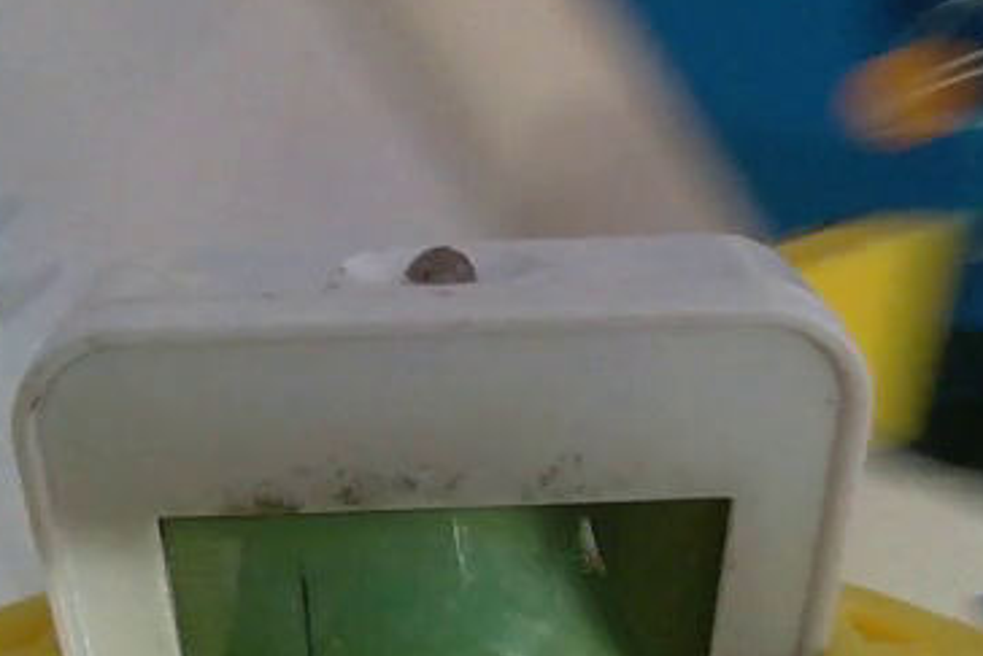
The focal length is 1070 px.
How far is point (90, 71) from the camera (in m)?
0.529
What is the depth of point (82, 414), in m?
0.066
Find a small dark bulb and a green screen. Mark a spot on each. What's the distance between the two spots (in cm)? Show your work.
Small dark bulb: pixel (441, 265), depth ≈ 7.3 cm
Green screen: pixel (449, 641), depth ≈ 7.4 cm
Difference across the image ≈ 2.6 cm
Depth difference = 7.4 − 7.3 = 0.1 cm
Total distance = √(difference across the image² + depth difference²) = √(2.6² + 0.1²) = 2.6 cm
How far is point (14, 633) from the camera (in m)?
0.081
